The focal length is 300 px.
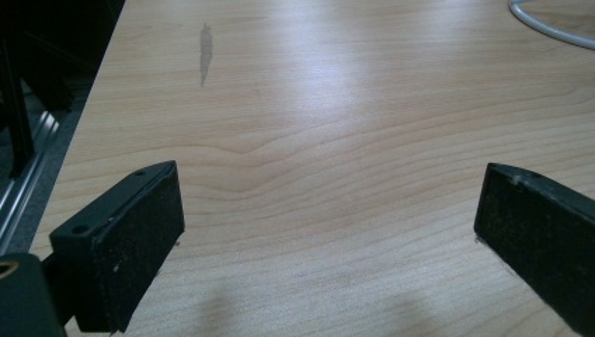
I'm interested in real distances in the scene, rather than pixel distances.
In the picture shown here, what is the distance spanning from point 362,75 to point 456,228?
11.9 cm

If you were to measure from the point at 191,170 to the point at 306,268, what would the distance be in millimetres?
75

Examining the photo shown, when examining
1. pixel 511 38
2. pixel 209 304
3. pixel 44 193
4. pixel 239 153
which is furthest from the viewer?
pixel 44 193

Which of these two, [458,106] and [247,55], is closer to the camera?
[458,106]

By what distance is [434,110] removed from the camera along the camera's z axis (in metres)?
0.182

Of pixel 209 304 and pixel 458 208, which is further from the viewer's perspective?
pixel 458 208

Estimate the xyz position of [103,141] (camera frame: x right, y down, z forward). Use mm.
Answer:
(-104, -15, 163)

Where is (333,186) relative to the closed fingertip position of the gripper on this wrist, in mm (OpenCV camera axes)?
(7, 2, 32)

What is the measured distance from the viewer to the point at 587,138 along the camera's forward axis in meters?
0.167

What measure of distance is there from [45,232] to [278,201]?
0.097m

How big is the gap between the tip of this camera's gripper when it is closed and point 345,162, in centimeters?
4.5

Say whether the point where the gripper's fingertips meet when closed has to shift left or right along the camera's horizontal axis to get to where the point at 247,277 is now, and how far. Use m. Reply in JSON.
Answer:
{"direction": "left", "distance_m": 0.029}

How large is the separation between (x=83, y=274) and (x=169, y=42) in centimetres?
21.8

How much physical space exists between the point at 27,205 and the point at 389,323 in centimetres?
101.2

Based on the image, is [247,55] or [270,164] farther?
[247,55]

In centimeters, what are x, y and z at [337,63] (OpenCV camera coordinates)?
(2.9, -7.4, 21.5)

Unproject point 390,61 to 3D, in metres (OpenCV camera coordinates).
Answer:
(0.068, -0.077, 0.218)

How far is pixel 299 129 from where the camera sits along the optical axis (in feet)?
0.556

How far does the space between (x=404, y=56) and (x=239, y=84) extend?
0.123 meters

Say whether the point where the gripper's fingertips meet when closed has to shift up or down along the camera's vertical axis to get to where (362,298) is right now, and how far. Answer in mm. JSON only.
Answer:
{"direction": "down", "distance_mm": 41}

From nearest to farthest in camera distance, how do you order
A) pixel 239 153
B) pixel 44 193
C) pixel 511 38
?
pixel 239 153 → pixel 511 38 → pixel 44 193

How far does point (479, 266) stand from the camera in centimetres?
11.9

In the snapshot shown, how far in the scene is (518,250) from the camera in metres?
0.075

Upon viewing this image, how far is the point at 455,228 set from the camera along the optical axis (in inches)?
5.11

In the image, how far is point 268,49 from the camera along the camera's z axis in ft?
0.745

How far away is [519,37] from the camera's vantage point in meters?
0.245

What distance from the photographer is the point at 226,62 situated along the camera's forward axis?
0.215 meters
